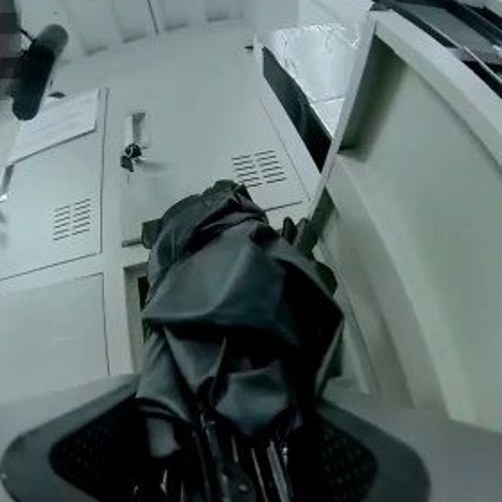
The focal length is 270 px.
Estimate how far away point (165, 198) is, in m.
0.372
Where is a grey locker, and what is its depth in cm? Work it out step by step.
Pixel: (199, 126)
Opposite edges: (106, 164), (272, 125)
Span in pixels = √((272 − 106)² + (164 − 125)²) = 171 px
Physical span ≈ 28.3 cm
Distance = focal length × physical span ÷ span in pixels = 270 × 28.3 ÷ 171 = 44.7 cm
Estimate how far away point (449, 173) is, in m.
0.119
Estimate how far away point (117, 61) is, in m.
1.285
